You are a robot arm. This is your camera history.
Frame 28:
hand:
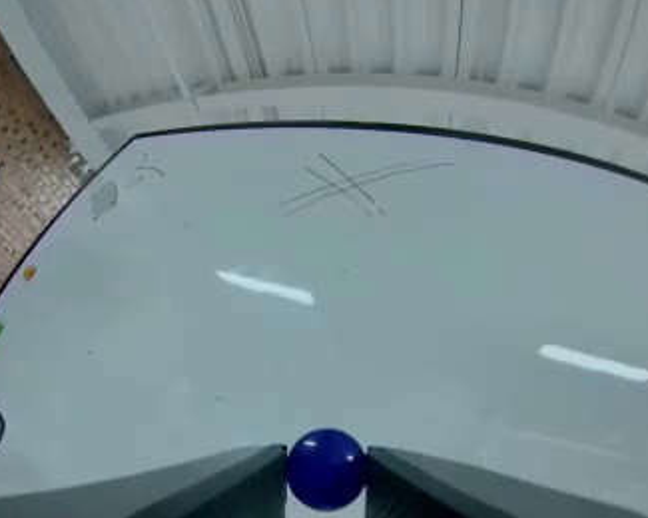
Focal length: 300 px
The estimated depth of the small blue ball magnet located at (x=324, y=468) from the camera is 8.9 cm.
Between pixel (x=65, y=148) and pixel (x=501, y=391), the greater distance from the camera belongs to pixel (x=65, y=148).
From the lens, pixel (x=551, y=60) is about 121.1 cm away.
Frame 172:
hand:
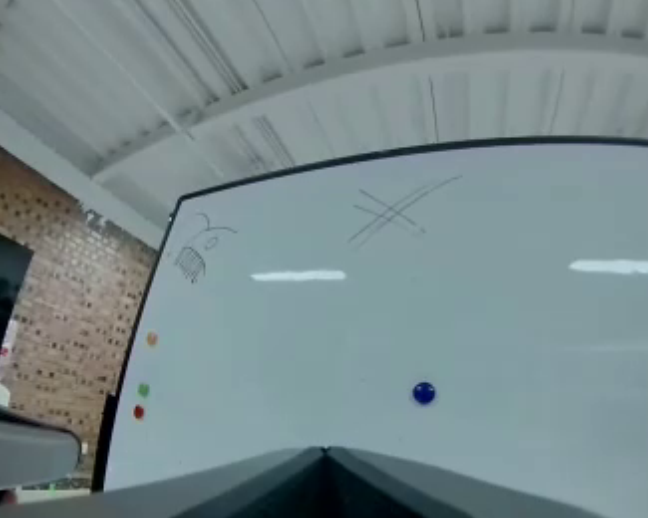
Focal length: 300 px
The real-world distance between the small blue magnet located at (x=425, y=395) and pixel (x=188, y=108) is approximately 234.2 cm.
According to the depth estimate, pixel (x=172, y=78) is 179.7 cm from the camera.
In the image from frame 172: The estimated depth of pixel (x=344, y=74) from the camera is 158.9 cm.
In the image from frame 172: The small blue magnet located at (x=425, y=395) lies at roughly 37.2 cm from the camera.
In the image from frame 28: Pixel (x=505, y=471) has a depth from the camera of 16.7 cm.
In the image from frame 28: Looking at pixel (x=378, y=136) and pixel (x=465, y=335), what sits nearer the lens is pixel (x=465, y=335).
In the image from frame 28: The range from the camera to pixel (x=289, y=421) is 22.1 cm.
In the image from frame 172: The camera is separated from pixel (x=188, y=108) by 198.9 cm.
